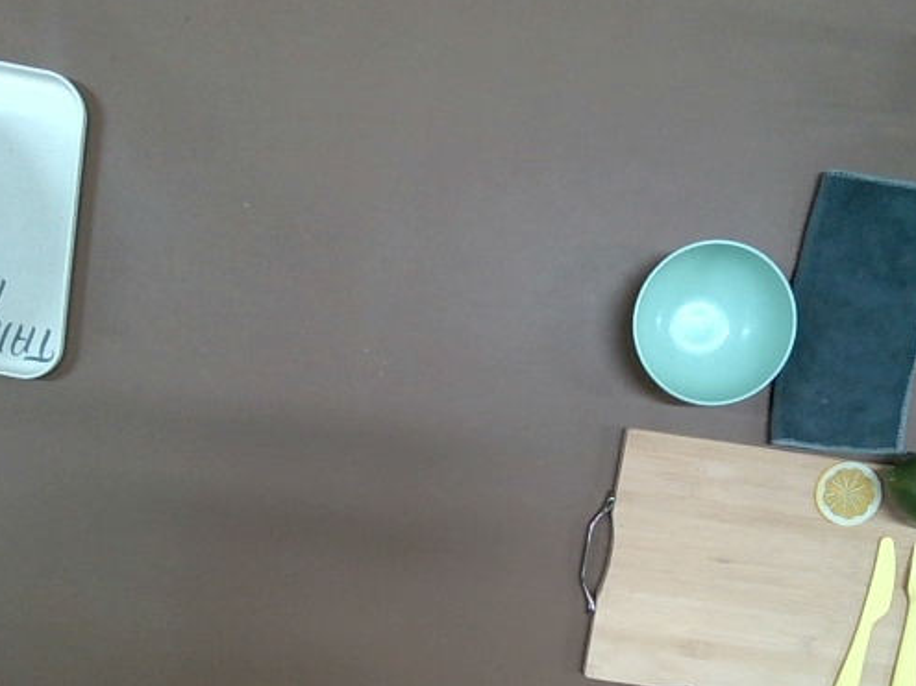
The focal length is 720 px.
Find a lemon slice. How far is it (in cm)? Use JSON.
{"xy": [848, 494], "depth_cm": 63.4}
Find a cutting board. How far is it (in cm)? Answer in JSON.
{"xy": [733, 590], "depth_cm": 64.9}
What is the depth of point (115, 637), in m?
0.676
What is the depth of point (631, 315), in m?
0.630
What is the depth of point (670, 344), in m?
0.617
